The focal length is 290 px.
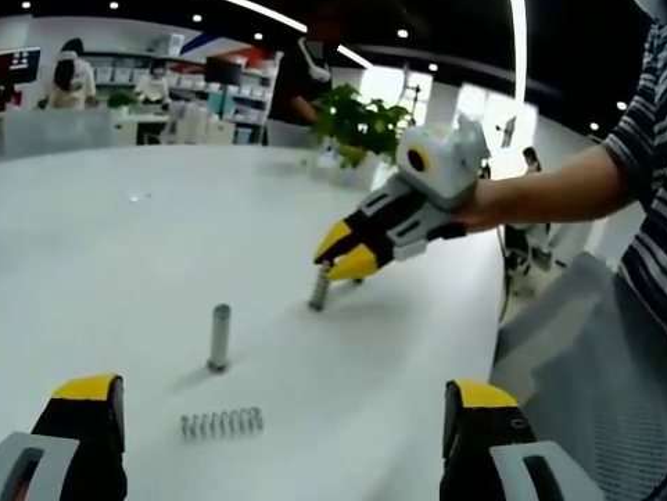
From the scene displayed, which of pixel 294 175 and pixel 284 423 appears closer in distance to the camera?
pixel 284 423

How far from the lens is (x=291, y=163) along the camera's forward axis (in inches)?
43.17

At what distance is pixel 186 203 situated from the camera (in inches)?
18.77

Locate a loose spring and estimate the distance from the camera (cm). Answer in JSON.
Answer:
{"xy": [222, 423], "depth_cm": 15.6}

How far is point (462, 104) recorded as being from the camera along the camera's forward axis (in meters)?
4.253

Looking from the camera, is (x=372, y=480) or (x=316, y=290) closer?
(x=372, y=480)

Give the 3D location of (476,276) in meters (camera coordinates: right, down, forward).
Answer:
(0.269, 0.049, 0.504)

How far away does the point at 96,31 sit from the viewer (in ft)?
7.879

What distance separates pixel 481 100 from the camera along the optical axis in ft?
13.315

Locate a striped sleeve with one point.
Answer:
(646, 121)

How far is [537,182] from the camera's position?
284 mm

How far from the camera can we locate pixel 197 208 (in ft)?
1.531

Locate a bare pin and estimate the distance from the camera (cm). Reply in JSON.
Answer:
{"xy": [219, 336], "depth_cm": 17.9}

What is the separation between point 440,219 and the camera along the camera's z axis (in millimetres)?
265

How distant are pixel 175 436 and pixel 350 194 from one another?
0.763 metres

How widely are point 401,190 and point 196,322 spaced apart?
23.7 cm

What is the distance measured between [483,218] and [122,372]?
359mm

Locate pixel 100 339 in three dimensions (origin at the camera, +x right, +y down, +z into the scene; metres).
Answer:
(-0.182, 0.073, 0.172)

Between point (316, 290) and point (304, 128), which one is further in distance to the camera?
point (304, 128)

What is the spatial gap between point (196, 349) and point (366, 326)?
16.8 cm
